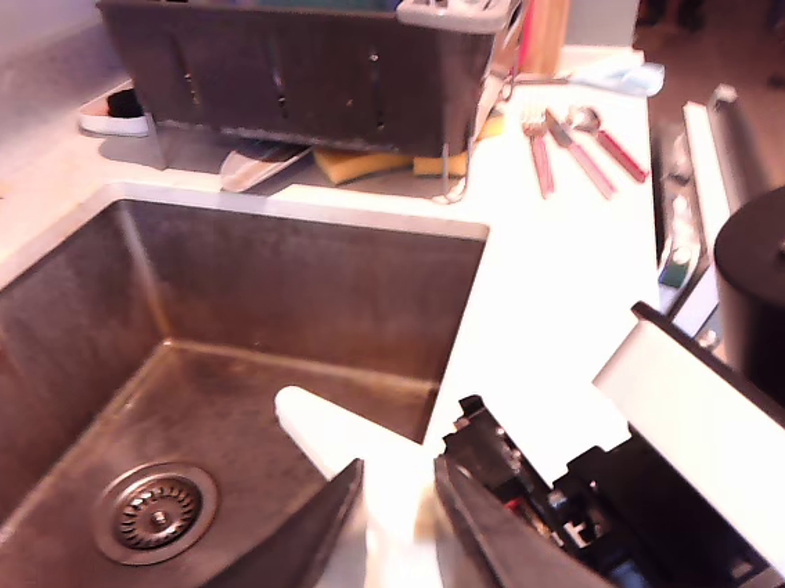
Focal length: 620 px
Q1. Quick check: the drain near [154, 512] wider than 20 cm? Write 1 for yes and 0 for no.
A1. 0

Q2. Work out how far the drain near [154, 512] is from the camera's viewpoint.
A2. 23.3 in

